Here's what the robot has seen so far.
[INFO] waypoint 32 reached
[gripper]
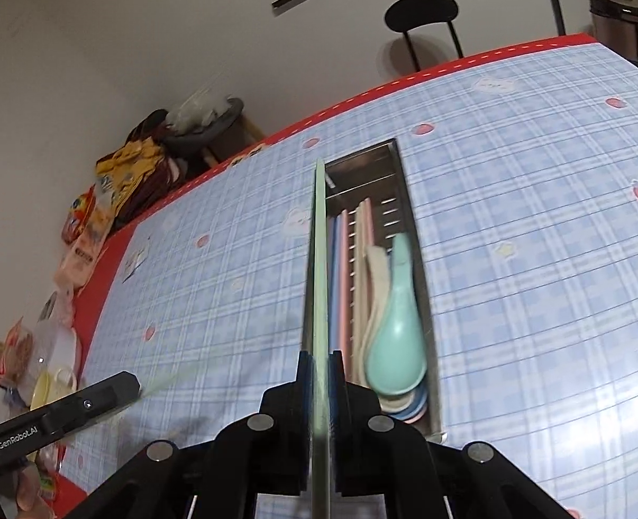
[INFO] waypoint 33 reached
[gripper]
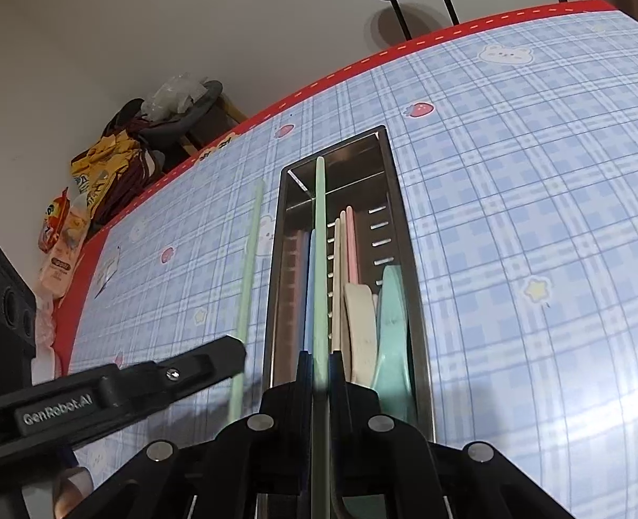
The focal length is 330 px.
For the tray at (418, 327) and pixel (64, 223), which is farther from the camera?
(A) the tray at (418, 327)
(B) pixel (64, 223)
(B)
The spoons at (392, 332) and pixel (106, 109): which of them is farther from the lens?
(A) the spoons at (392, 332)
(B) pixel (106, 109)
(B)
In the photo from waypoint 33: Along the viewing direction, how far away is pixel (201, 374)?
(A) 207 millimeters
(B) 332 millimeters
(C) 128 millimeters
(C)
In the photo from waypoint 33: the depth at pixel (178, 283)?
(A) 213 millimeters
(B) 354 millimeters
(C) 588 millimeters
(B)
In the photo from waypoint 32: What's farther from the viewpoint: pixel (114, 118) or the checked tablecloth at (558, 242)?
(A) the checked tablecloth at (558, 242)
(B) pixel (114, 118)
(B)
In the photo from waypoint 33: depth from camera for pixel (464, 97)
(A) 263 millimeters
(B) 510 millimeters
(A)
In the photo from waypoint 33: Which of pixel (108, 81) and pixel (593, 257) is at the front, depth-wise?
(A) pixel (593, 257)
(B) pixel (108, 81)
(A)
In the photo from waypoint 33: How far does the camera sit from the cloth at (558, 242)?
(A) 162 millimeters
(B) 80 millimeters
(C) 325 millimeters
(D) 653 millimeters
(A)
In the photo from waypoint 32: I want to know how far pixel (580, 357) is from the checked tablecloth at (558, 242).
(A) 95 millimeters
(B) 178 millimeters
(A)
